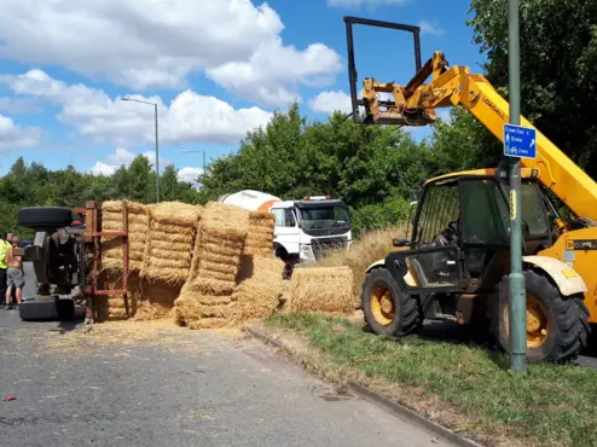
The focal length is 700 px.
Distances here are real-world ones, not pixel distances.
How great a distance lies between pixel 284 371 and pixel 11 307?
10.7m

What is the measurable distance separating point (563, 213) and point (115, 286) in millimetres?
8329

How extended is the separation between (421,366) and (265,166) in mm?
28257

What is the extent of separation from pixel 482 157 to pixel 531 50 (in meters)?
2.81

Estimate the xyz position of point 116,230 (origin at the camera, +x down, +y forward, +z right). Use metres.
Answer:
(0.13, 13.26, -3.38)

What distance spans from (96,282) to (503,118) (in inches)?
311

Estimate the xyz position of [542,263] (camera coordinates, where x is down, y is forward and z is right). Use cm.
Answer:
(50, 853, 301)

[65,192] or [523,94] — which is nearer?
[523,94]

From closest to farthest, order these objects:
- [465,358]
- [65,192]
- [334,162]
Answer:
[465,358] → [334,162] → [65,192]

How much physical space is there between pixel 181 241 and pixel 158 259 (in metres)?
0.53

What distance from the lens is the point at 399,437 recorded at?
6.11m

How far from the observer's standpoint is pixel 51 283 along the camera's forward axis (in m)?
14.5

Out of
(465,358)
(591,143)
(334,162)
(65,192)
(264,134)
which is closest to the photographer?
(465,358)

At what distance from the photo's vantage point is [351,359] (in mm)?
8978

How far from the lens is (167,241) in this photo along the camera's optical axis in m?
13.1

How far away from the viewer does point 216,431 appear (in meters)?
6.37

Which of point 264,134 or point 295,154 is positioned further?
point 264,134

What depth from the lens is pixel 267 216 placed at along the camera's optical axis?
49.9 ft

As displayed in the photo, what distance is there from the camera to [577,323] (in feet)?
26.3

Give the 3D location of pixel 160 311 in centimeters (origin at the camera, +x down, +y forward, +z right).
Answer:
(172, 1391, -271)

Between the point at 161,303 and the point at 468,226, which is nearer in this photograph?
the point at 468,226

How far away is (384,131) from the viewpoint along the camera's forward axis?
31343 mm

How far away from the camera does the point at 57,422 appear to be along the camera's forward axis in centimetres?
676
